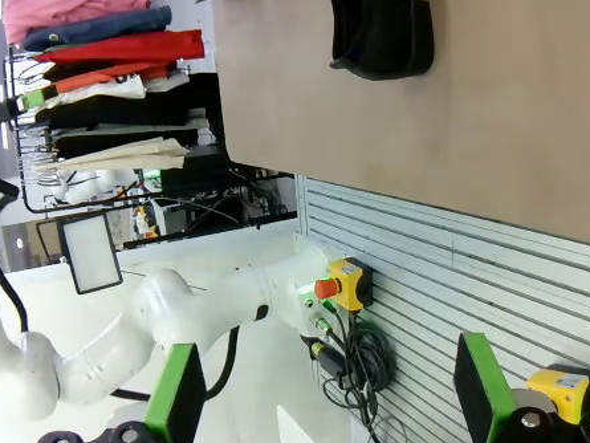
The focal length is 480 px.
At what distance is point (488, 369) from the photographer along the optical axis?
11.3 cm

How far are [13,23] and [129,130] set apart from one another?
740 millimetres

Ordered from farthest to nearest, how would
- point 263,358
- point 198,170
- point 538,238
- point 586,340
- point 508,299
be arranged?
point 198,170
point 263,358
point 508,299
point 538,238
point 586,340

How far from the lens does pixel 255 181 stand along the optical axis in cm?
330.9

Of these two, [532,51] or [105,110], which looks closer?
[532,51]

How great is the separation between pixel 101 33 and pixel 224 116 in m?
1.152

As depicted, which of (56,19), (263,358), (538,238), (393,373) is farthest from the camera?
(56,19)

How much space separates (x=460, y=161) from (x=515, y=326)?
27.6 cm

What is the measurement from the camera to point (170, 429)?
10.4 cm

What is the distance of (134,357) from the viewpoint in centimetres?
87.2

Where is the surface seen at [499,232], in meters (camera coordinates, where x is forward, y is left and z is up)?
(0.590, -0.266, -0.016)

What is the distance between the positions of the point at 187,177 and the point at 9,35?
4.839 feet

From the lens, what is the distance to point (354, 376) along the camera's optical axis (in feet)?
3.151

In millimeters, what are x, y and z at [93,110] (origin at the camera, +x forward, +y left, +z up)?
(1817, 827, 446)

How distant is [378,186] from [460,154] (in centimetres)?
15.3

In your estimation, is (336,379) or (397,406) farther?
(336,379)

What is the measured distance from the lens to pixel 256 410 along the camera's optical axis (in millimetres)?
1575

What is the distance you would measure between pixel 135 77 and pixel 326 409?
1459 mm

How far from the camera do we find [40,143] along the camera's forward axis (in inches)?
78.07

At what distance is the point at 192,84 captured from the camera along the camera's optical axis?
6.685 ft

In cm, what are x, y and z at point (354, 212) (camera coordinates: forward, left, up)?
(92.0, -11.4, 1.6)

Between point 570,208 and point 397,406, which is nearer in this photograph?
point 570,208

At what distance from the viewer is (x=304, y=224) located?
3.691 ft
